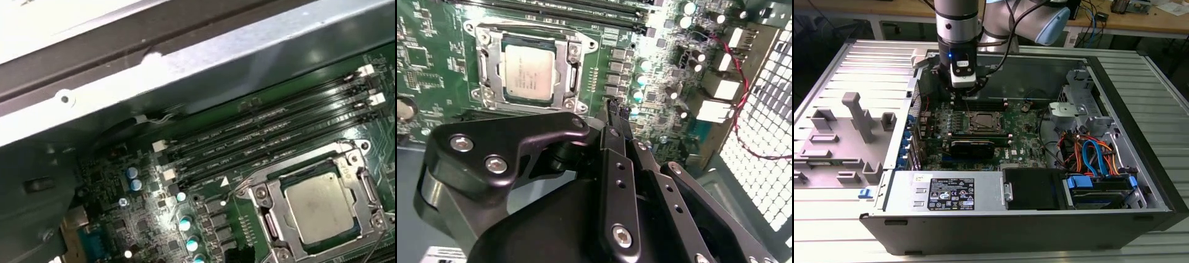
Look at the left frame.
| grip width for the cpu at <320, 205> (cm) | 4.3 |
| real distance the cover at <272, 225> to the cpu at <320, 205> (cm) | 3.6 |
